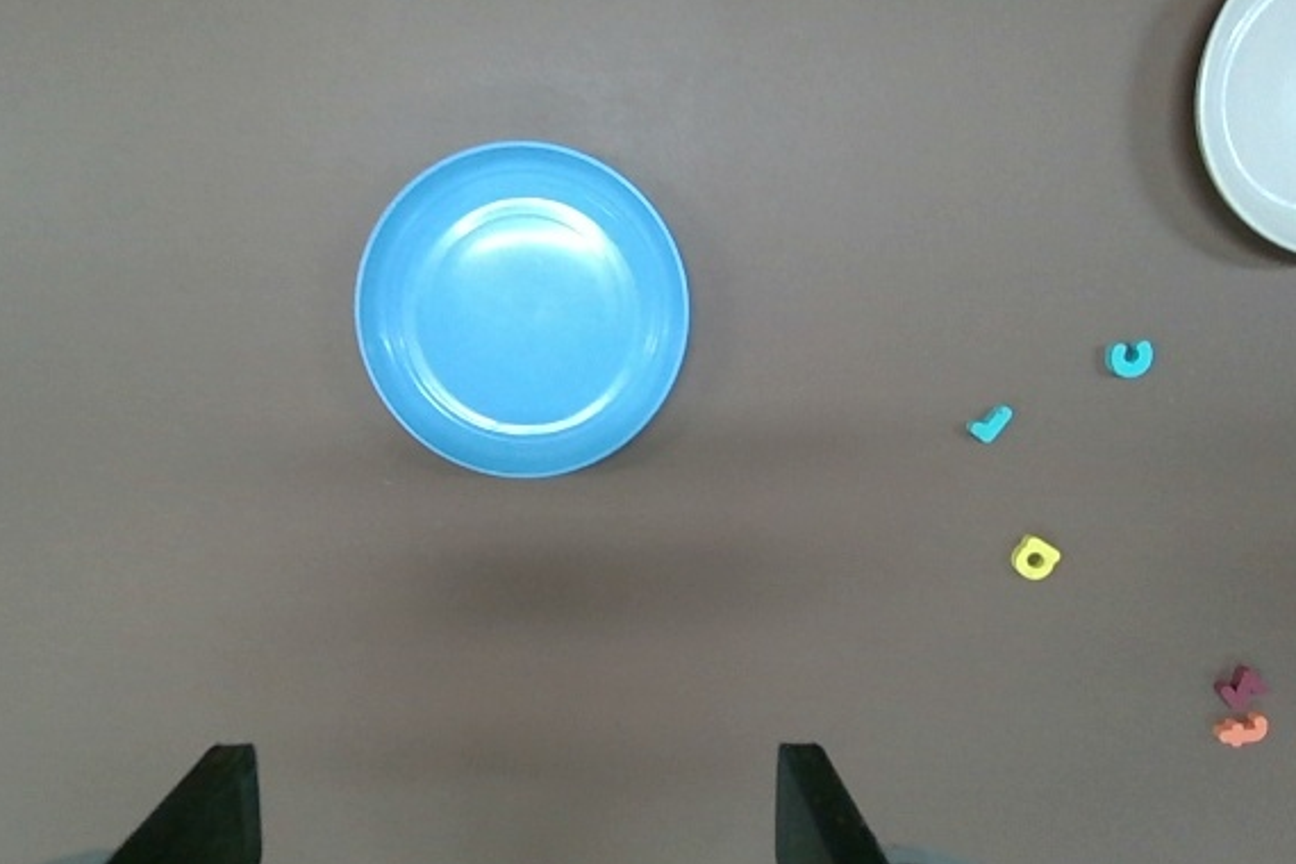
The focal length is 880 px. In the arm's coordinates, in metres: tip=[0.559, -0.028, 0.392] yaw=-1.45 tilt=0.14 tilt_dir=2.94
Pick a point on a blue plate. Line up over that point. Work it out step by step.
Blue plate: at (519, 285)
Spot straight below the gripper: (584, 396)
Gap right in the image ≈ -0.038 m
Gap up in the image ≈ 0.068 m
Image right, in the arm's axes = (cos(yaw), sin(yaw)) = (cos(-1.45), sin(-1.45)) = (0.121, -0.993)
Image up, in the arm's axes = (-sin(yaw), cos(yaw)) = (0.993, 0.121)
Move = gap right · image right + gap up · image up = -0.038 · (0.121, -0.993) + 0.068 · (0.993, 0.121) = (0.063, 0.046) m
Target = tip + move = (0.559, -0.028) + (0.063, 0.046) = (0.622, 0.018) m
Length of the move = √(0.063² + 0.046²) = 0.078 m
Lined up before moving (within 0.02 m)? 0.078 ≥ 0.02, so no
